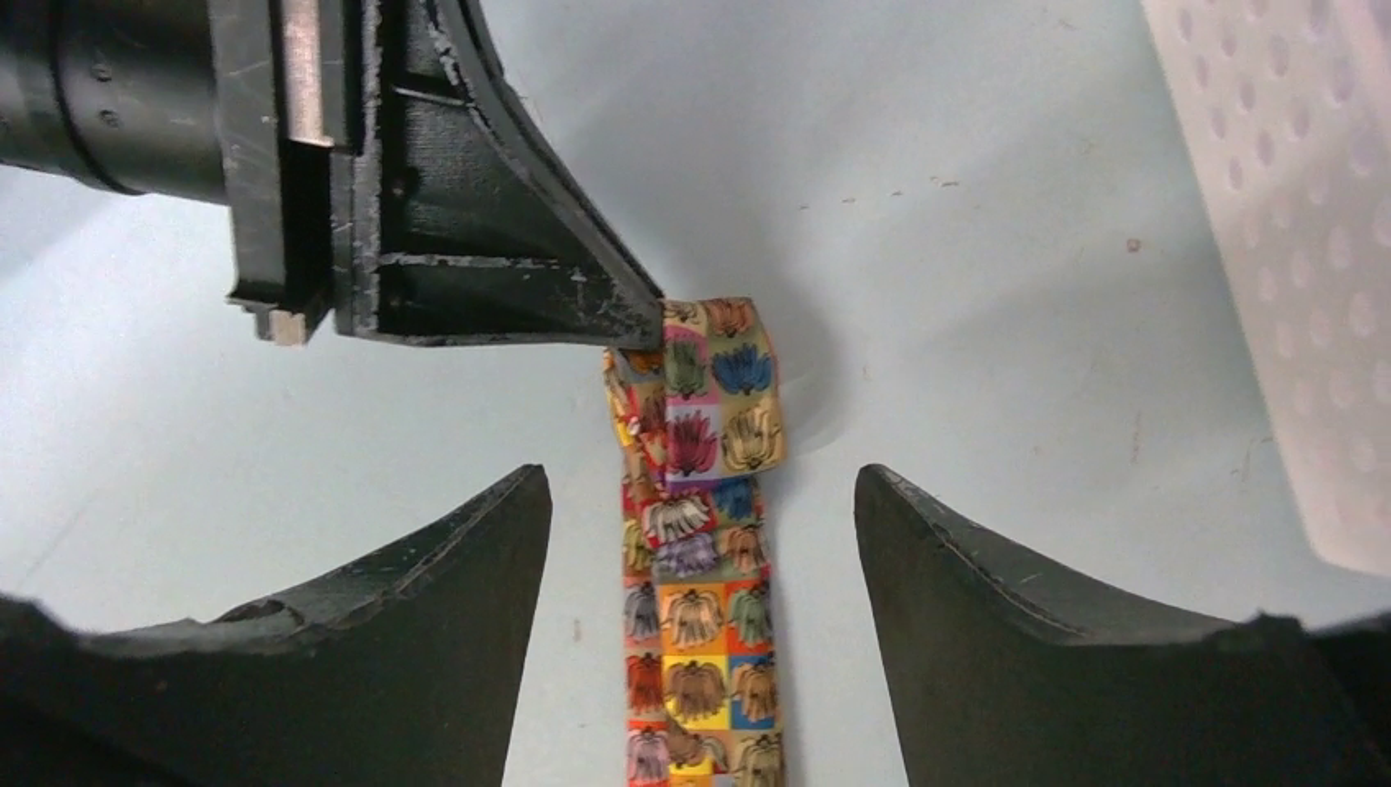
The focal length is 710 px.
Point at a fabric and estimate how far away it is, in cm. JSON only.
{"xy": [693, 392], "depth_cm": 20.1}
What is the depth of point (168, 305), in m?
0.29
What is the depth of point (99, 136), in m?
0.15
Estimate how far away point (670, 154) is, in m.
0.25
